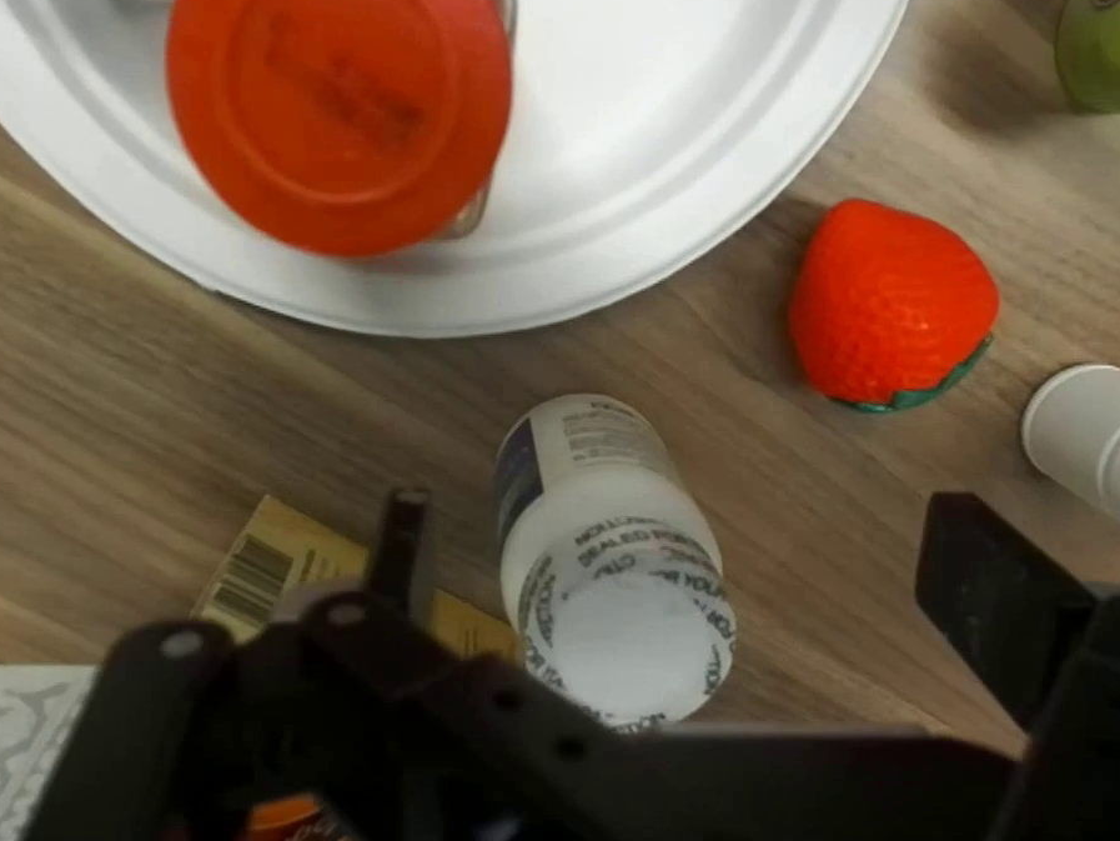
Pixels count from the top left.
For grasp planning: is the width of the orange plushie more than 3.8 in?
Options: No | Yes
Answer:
No
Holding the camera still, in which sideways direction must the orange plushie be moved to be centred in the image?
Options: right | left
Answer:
left
